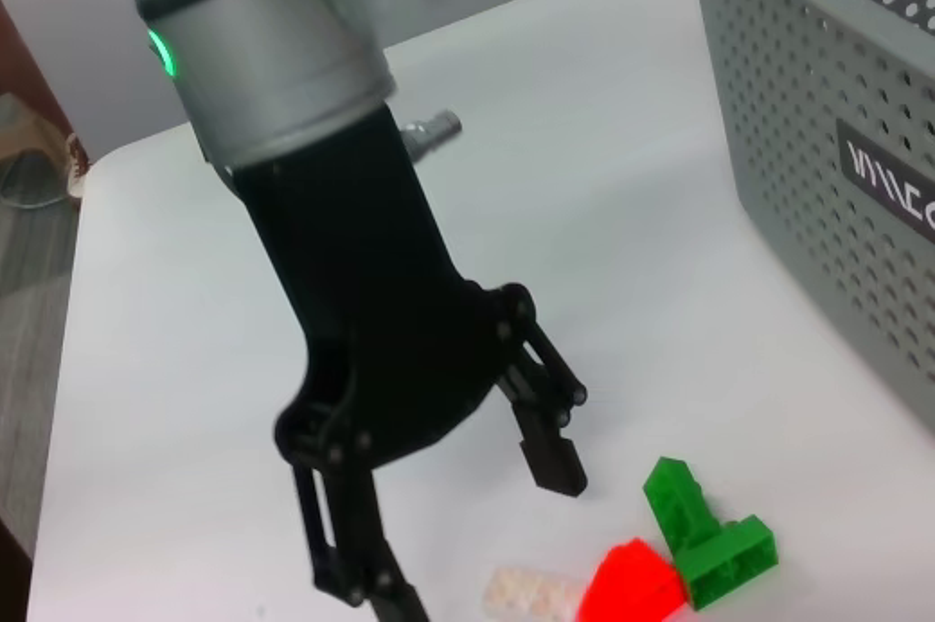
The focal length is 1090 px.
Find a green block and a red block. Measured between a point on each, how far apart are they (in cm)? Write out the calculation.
Green block: pixel (712, 568), depth: about 33.6 cm
Red block: pixel (637, 586), depth: about 33.6 cm
Gap across the image: about 2.4 cm
Depth gap = 33.6 - 33.6 = 0.0 cm
Distance = sqrt(gap across the image^2 + depth gap^2) = sqrt(2.4^2 + 0.0^2) = 2.4 cm
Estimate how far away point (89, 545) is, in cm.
44.4
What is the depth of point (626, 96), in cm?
59.1
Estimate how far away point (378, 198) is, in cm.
29.4
